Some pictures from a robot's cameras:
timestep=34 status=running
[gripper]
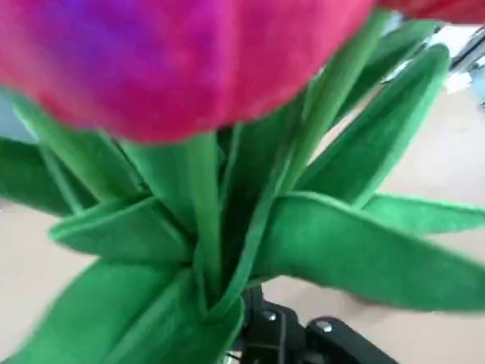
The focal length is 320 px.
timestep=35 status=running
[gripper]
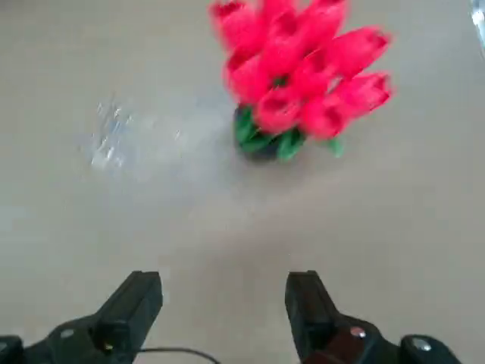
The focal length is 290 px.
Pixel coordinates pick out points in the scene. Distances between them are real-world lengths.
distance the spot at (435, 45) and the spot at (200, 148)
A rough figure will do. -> 49 cm
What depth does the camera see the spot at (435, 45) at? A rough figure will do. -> 56 cm
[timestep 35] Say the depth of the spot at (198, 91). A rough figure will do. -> 54 cm
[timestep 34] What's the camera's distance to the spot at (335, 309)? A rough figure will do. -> 65 cm
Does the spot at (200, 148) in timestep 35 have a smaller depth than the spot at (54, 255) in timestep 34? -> yep
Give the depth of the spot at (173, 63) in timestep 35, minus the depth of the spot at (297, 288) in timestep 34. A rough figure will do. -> -13 cm
